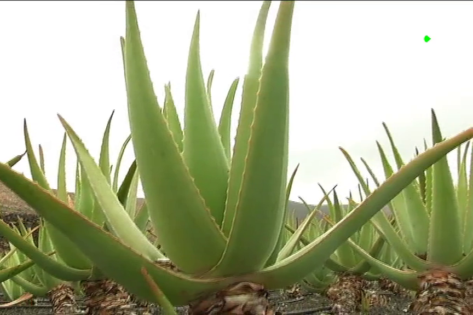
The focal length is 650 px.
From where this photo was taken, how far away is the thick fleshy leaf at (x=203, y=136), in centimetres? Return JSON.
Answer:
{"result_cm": 112.0}
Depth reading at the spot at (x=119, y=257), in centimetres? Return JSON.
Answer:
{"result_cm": 98.0}
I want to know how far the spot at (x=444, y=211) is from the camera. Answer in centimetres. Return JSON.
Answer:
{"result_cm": 138.4}
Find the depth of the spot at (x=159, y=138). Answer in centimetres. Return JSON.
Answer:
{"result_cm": 101.8}
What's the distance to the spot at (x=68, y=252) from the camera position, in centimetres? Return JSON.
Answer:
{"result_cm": 143.6}
